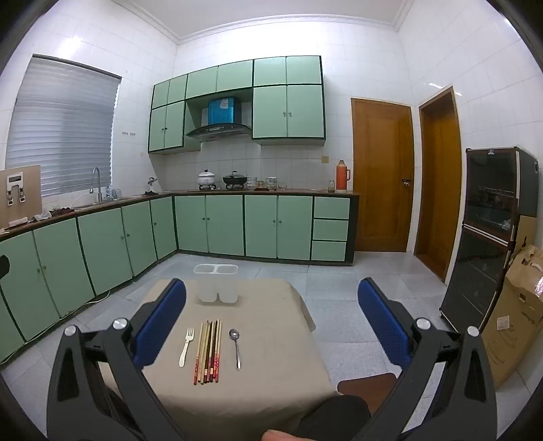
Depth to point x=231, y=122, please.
Maybe 229.9 cm.

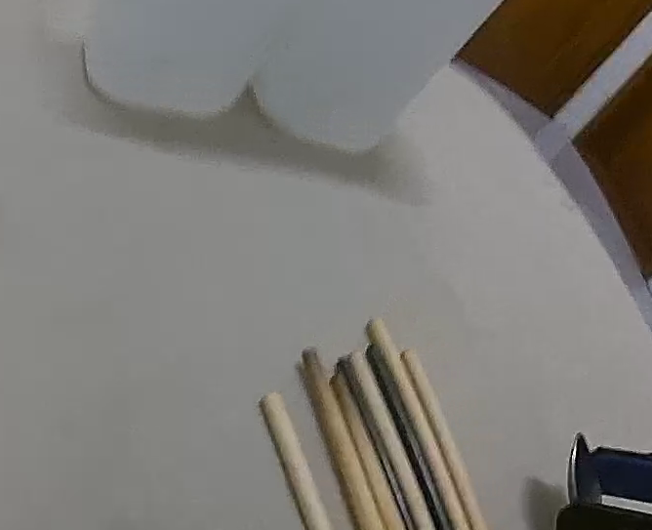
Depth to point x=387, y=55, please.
Maybe 23.7 cm.

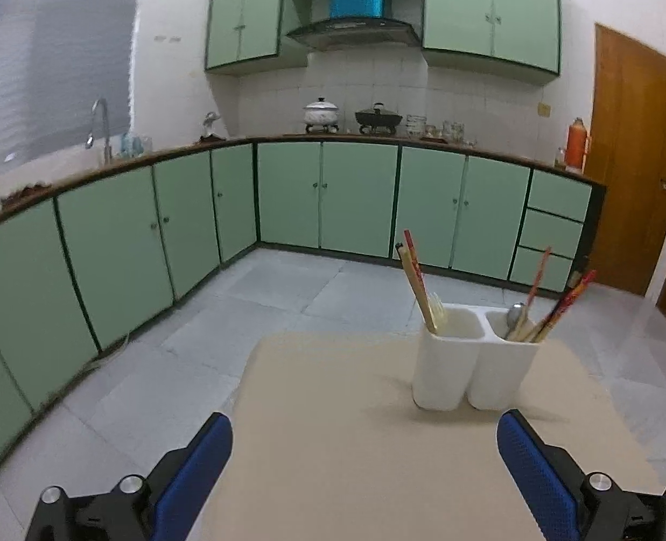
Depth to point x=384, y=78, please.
Maybe 206.1 cm.

